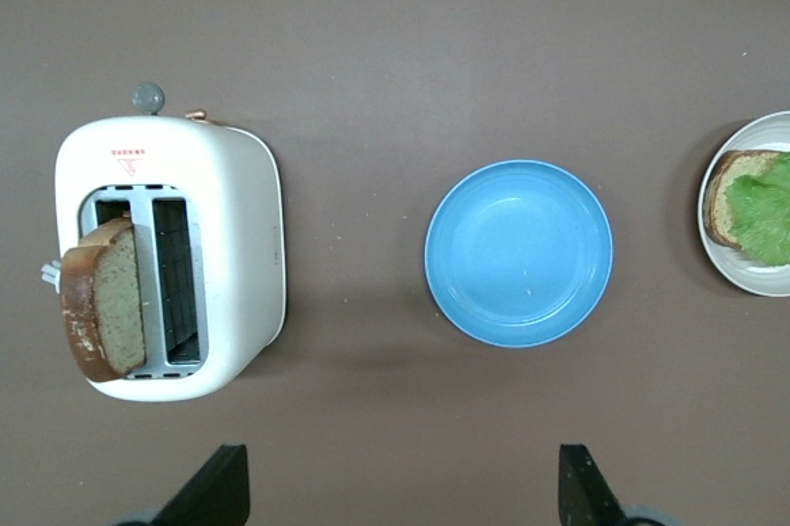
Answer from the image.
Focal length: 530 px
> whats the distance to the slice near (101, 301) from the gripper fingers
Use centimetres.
About 28.4 centimetres from the slice near (101, 301).
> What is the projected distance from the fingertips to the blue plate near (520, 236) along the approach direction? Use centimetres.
Approximately 40.6 centimetres.
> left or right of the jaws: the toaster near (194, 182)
From what I can see, left.
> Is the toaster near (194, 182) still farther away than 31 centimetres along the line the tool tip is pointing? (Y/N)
N
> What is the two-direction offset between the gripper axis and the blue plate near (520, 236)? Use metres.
It's 0.097 metres right and 0.048 metres up.
